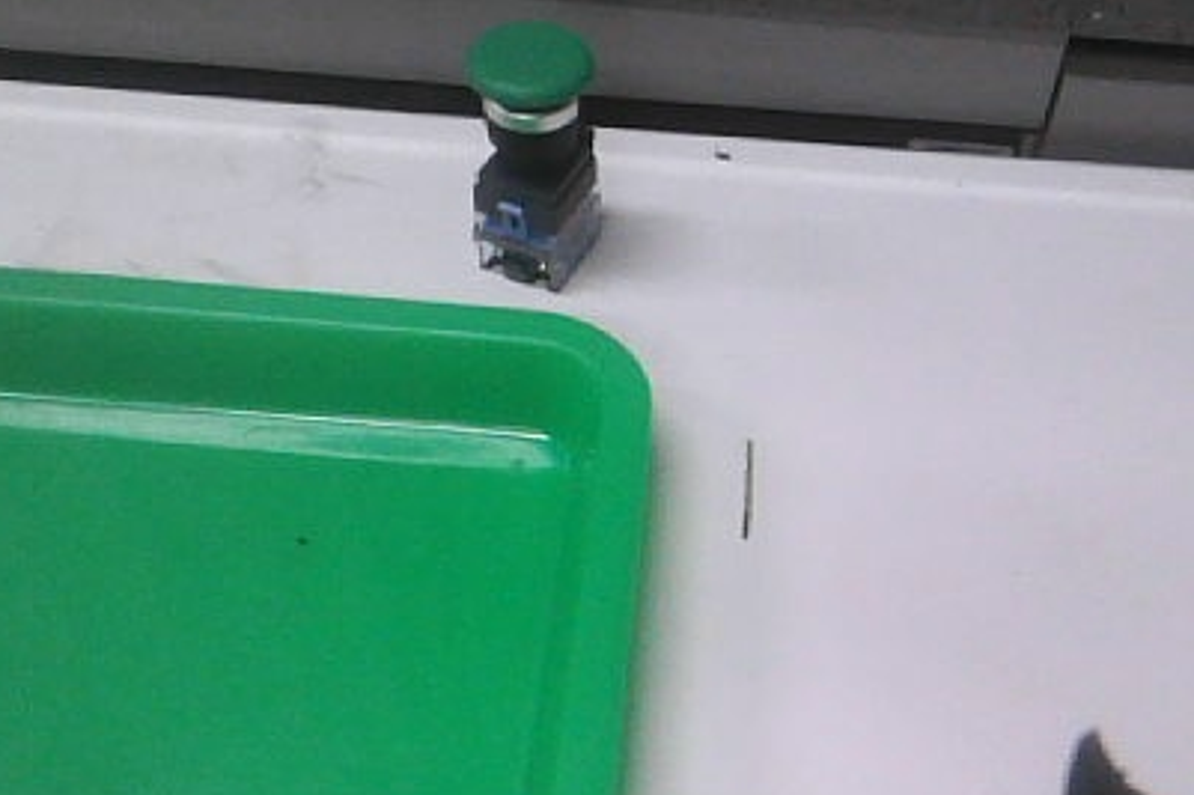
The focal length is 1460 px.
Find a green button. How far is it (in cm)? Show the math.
Location: (528, 66)
Edges: (468, 65), (594, 65)
Size in pixels = 594 - 468 = 126 px
Real size: about 3.6 cm
Depth = focal length * real size / size in pixels = 1460 * 3.6 / 126 = 41.7 cm
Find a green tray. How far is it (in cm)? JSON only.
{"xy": [165, 576], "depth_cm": 39.5}
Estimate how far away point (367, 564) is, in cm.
40.2
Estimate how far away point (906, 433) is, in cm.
44.9
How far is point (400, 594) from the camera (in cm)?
39.6
